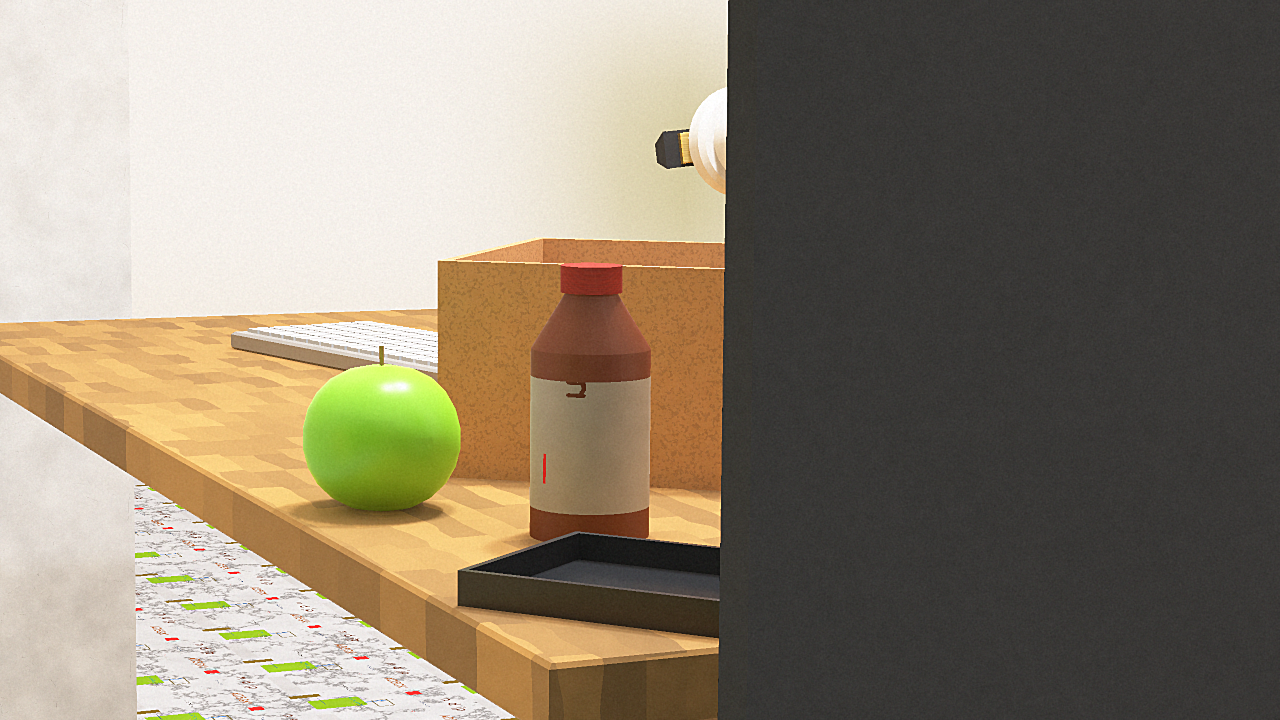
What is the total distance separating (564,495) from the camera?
1202mm

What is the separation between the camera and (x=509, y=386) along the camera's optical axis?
4.538 feet

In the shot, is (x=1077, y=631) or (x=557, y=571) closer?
(x=1077, y=631)

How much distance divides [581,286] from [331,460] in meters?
0.162

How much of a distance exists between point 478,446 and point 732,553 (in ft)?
1.988

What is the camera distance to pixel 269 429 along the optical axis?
157.1 cm

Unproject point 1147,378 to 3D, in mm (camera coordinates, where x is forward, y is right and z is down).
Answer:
(843, 170, 6)

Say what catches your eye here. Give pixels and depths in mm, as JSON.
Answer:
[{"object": "bottle", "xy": [590, 412], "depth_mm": 1194}]

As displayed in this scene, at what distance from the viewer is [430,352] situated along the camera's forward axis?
184.8cm

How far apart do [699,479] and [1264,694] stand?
0.522 metres

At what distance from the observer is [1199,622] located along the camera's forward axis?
2.833ft

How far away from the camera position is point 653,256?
1.555m

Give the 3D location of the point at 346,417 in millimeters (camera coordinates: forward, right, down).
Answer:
(1254, -146, 29)

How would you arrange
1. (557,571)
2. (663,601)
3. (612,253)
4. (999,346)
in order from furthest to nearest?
(612,253) > (557,571) > (663,601) > (999,346)

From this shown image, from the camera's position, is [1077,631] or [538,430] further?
[538,430]

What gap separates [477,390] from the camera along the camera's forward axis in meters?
1.388

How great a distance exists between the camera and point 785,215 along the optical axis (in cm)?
77.9
